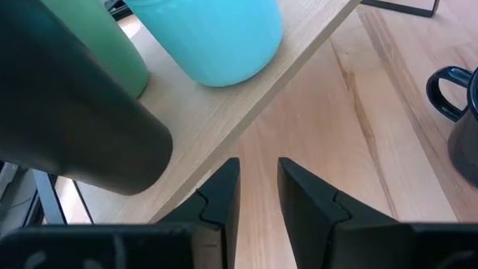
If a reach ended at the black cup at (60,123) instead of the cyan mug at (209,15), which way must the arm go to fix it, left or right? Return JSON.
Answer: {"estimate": "right"}
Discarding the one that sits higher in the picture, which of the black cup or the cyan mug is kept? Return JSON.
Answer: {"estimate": "the black cup"}
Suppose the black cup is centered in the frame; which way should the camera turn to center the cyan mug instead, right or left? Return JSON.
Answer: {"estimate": "right"}
